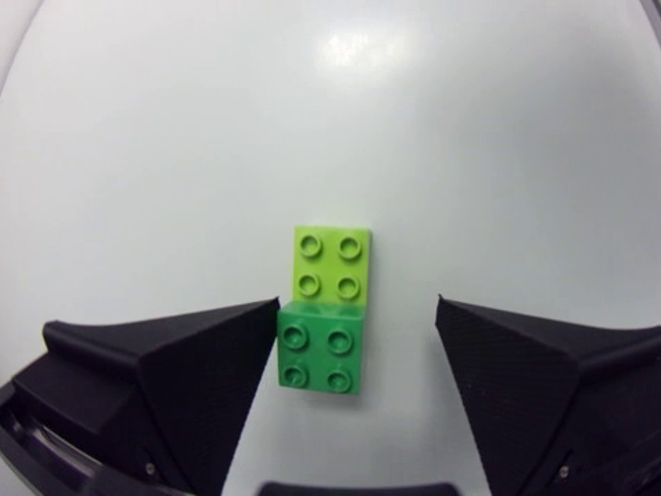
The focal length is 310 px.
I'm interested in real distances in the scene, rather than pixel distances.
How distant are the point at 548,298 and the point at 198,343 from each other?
0.501 ft

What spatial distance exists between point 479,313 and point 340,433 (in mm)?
112

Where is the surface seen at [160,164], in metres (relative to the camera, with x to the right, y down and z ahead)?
(-0.103, -0.047, 0.163)

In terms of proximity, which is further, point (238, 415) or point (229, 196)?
point (229, 196)

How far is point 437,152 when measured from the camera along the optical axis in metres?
0.137

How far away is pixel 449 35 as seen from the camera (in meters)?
0.133

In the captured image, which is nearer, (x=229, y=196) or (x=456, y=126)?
(x=456, y=126)

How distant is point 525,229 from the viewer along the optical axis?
5.12 inches

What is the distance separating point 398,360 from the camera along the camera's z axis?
5.60 inches

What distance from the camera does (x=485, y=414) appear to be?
0.241 feet

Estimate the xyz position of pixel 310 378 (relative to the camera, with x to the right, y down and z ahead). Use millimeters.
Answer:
(-8, 48, 108)

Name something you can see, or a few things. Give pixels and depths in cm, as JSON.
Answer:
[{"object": "desk", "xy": [137, 164], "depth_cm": 16.7}]

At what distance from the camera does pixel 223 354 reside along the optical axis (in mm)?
77

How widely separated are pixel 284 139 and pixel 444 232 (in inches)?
3.54

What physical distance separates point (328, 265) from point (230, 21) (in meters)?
0.167

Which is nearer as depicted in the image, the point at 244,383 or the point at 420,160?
the point at 244,383

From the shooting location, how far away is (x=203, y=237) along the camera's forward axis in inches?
6.22

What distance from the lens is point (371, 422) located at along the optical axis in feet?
0.477
